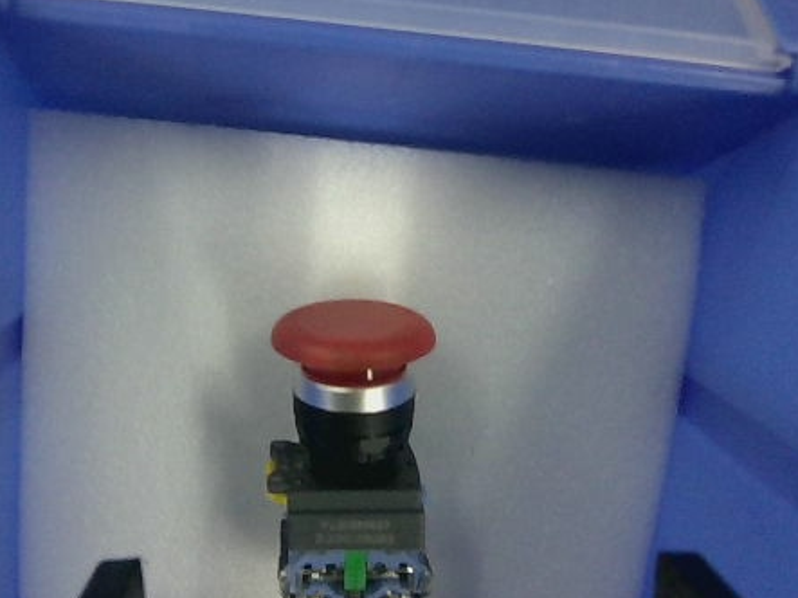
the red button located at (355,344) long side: 3.8 centimeters
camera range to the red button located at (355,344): 18.7 centimeters
